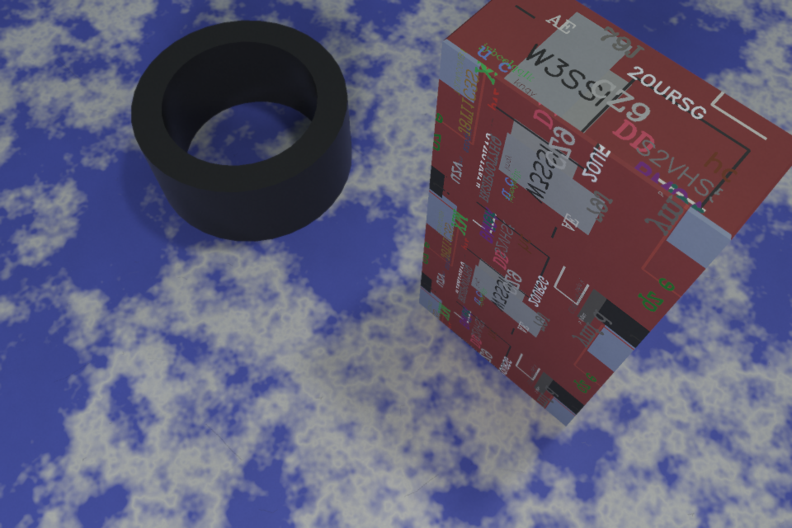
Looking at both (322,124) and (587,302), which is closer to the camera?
(587,302)

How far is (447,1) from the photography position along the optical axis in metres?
0.453

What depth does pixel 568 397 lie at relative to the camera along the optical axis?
310mm

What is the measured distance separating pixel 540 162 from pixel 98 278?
0.828 ft

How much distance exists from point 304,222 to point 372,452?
0.122 meters

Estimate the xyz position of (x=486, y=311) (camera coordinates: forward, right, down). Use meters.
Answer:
(0.309, 0.038, 0.020)

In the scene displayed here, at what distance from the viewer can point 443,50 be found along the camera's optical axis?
0.665 feet

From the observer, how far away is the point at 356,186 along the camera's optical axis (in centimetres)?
39.3

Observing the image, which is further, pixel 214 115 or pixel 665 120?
pixel 214 115

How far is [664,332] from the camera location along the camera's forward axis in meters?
0.357

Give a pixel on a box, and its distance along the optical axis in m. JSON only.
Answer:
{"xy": [577, 191], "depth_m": 0.203}

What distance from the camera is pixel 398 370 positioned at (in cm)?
34.7

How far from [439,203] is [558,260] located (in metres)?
0.054

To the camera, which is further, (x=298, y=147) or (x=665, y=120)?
(x=298, y=147)

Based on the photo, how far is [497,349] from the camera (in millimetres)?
329

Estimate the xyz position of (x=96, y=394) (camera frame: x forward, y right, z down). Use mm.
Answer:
(341, -140, 61)

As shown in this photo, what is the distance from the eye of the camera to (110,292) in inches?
14.34

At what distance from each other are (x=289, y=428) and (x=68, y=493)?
0.327 ft
